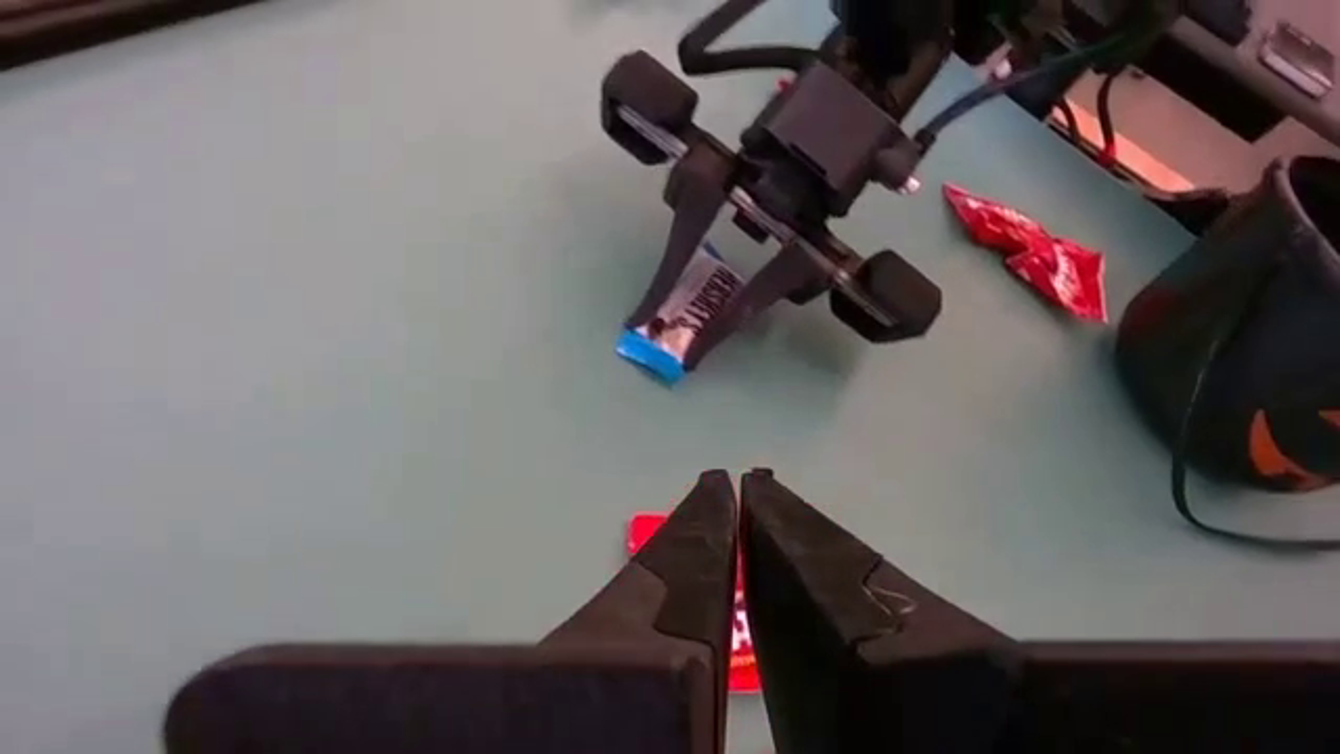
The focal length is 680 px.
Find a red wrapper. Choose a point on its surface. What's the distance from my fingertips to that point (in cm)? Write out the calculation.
Where the fingertips would meet: pixel (738, 503), depth ≈ 11.0 cm
Red wrapper: pixel (1050, 260), depth ≈ 46.2 cm
Ahead = object depth - fingertip depth = 46.2 - 11.0 = 35.2 cm
Right of the fingertips ≈ 24.7 cm
Down from the fingertips ≈ -10.4 cm
Total distance = √(ahead² + right² + down²) = √(35.2² + 24.7² + (-10.4)²) = 44.2 cm
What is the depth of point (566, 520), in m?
0.272
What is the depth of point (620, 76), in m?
0.303
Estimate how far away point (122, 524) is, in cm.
22.2
